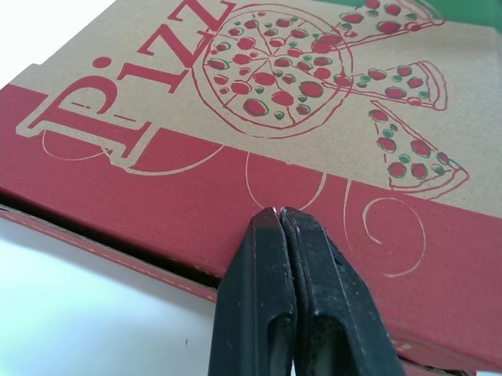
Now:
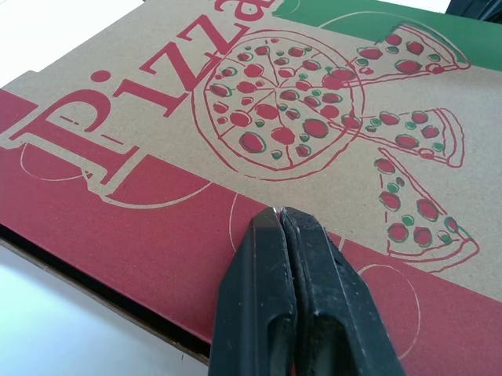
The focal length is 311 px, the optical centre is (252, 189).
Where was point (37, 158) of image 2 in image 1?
[57, 142]
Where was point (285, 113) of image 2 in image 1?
[282, 78]
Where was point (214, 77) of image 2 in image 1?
[210, 52]
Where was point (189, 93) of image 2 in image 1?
[189, 69]
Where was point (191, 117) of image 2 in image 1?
[195, 90]
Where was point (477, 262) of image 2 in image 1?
[469, 188]
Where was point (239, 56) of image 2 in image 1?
[230, 31]
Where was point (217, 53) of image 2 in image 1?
[209, 30]
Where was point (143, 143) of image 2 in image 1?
[154, 118]
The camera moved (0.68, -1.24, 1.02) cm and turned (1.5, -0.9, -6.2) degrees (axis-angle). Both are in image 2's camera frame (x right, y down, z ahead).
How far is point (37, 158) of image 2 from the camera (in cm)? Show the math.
In image 1: (57, 142)
Lens distortion: small
With the camera's turn undone = (57, 142) rotated by (-1.5, 0.9, 6.2) degrees = (70, 130)
Disparity in x = 70 - 37 = 33 px
Pixels from centre = 70 - 252 = -182 px
Depth = (focal length × move right - pixels from centre × move ahead) / disparity = (311 × 0.68 - (-182) × 1.02) / 33 = (211.48 - (-185.64)) / 33 = 397.12 / 33 = 12.0 cm
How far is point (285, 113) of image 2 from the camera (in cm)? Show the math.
In image 1: (282, 78)
Lens distortion: small
With the camera's turn undone = (282, 78) rotated by (-1.5, 0.9, 6.2) degrees = (298, 91)
Disparity in y = 91 - 113 = -22 px
Pixels from centre = 91 - 189 = -98 px
Depth = (focal length × move down - pixels from centre × move ahead) / disparity = (311 × (-1.24) - (-98) × 1.02) / (-22) = (-385.64 - (-99.96)) / (-22) = -285.68 / (-22) = 13.0 cm
